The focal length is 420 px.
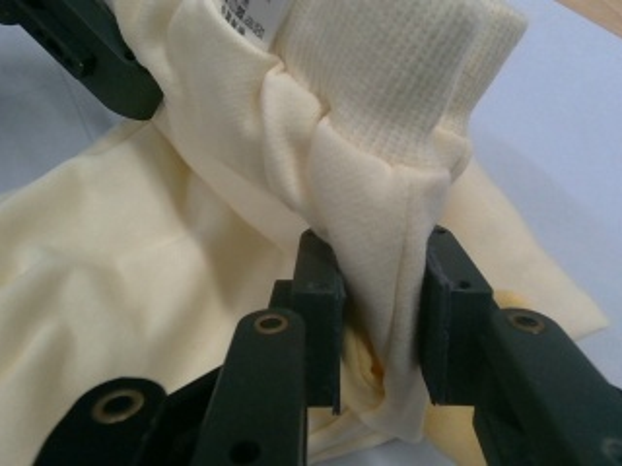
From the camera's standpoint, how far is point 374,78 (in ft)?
0.240

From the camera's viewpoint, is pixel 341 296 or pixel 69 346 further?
pixel 69 346

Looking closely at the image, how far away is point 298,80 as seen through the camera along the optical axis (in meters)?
0.083

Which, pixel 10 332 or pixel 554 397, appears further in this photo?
pixel 10 332

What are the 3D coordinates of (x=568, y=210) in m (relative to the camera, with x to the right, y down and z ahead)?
(0.115, -0.010, 0.181)

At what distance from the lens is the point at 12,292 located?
11.0 centimetres

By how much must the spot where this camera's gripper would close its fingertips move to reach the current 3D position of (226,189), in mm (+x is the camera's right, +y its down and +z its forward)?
(-38, -18, 4)

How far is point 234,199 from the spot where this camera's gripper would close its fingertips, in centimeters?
3.9

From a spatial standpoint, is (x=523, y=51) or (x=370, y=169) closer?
(x=370, y=169)

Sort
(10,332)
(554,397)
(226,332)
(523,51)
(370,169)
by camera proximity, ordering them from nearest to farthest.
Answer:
(554,397), (370,169), (10,332), (226,332), (523,51)

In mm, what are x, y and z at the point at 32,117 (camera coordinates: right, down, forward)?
(-140, -58, 219)

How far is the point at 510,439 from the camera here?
61mm

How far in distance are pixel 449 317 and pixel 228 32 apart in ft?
0.227

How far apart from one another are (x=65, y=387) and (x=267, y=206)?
6.5cm

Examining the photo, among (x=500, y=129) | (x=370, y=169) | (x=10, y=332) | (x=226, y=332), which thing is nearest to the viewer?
(x=370, y=169)

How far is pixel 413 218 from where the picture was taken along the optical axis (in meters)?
0.076

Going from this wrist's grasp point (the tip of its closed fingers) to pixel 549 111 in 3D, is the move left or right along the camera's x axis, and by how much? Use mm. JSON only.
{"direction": "right", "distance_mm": 112}

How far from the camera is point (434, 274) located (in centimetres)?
7.7

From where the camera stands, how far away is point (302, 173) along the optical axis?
0.086 meters

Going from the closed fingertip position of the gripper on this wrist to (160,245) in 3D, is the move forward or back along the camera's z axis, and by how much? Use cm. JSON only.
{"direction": "forward", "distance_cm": 3.3}

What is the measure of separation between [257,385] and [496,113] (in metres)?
0.209

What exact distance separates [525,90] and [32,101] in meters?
0.263

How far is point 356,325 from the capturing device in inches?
3.54

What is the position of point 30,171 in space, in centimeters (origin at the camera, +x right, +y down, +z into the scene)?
(-12.8, -2.8, 19.9)

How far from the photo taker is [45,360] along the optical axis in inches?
4.13

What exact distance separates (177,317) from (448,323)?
0.082 metres

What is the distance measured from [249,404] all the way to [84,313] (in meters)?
0.082
